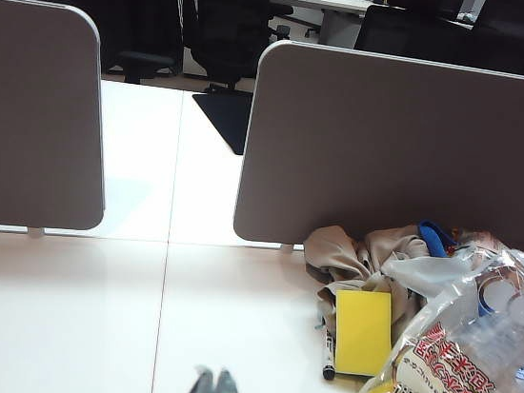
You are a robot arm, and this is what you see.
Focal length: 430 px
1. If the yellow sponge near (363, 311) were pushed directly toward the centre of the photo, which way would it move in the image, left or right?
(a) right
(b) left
b
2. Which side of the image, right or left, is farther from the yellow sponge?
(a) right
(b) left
b
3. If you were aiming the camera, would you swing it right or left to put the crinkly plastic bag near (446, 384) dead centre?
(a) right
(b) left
a
